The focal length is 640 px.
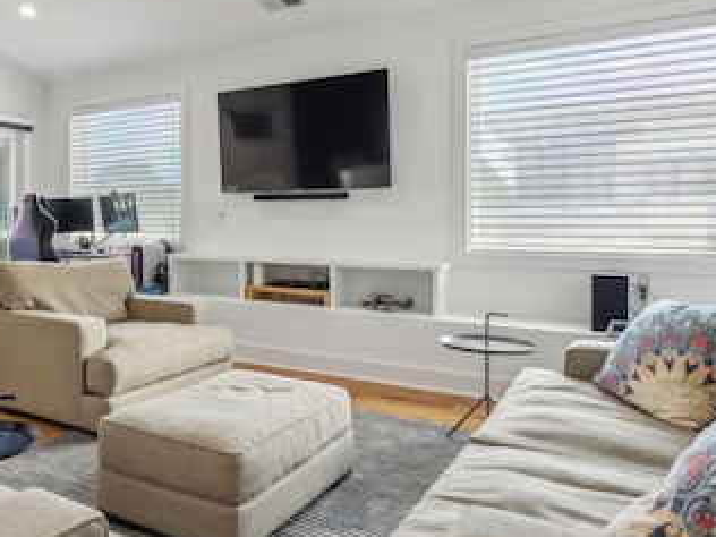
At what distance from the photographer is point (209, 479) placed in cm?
185

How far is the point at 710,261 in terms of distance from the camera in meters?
3.81

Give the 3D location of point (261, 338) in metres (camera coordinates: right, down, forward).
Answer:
(-0.70, 0.49, 4.52)

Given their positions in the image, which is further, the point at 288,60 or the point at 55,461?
the point at 288,60

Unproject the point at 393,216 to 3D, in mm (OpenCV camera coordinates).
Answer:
(195, -355, 4417)

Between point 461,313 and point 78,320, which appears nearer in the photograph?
point 78,320

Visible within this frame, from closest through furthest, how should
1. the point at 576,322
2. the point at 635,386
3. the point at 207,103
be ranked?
the point at 635,386 < the point at 576,322 < the point at 207,103

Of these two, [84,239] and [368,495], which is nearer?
[368,495]

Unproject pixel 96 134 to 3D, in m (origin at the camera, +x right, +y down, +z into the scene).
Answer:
(-2.41, -1.23, 5.51)

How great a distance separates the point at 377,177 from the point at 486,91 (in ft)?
2.74

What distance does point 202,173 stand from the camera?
5.02 m

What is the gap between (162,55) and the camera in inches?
198

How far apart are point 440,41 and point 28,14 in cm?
308

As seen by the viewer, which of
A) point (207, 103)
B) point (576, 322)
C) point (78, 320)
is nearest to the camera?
point (78, 320)

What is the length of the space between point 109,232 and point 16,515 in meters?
4.47

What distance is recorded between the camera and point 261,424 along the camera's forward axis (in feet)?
6.64

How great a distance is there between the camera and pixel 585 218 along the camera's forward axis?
4.03m

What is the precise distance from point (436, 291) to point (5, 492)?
3155 millimetres

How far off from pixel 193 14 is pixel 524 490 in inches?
156

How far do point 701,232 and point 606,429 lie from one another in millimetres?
2246

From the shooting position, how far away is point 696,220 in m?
3.85

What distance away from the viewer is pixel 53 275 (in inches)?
123

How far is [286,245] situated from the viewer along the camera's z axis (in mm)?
4763
